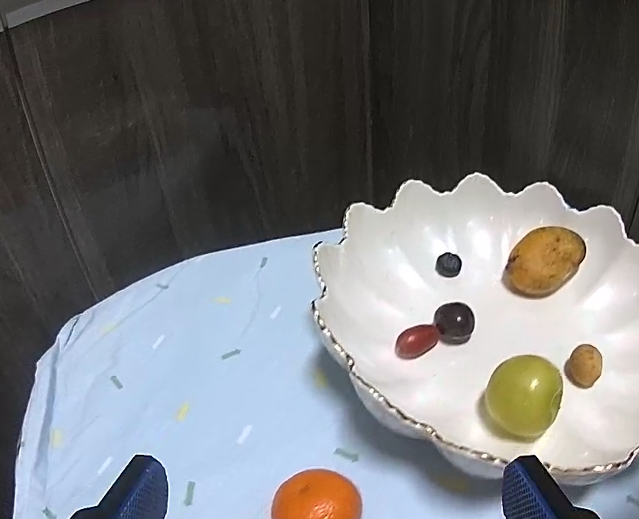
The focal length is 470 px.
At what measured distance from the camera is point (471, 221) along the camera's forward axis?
15.61 inches

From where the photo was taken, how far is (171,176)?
0.471 meters

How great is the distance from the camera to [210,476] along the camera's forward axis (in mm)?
255

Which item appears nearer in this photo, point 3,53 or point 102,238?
point 3,53

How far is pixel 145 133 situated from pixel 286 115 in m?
0.186

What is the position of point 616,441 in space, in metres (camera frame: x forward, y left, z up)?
(0.228, -0.181, -0.104)

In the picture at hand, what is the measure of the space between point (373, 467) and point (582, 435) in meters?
0.136

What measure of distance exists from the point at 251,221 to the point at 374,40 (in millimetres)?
301

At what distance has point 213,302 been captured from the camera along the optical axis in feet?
1.270

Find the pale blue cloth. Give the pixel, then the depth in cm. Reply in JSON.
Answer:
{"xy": [157, 380], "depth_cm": 32.0}

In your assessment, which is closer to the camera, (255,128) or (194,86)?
(194,86)

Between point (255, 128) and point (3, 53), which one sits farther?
point (255, 128)

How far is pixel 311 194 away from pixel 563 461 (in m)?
0.487

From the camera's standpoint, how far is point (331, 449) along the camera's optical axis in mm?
268

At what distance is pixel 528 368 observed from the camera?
0.243 m

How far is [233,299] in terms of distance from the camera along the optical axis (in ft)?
1.279

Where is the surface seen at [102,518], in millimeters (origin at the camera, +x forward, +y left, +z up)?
(74, 43, -49)

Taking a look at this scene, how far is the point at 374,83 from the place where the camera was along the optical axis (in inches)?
24.94
